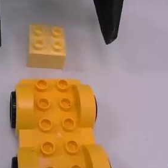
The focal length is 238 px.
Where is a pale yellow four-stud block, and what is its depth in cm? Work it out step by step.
Position in the image: (46, 49)
Edge pixels: (46, 68), (48, 25)
Size in the image = sqrt((48 - 46)^2 + (68 - 25)^2) = 43 px
Actual size ≈ 4.0 cm
Distance from the camera = focal length * actual size / size in the image = 238 * 4.0 / 43 = 22.1 cm
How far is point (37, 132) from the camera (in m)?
0.160
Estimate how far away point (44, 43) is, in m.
0.203
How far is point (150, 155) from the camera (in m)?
0.187
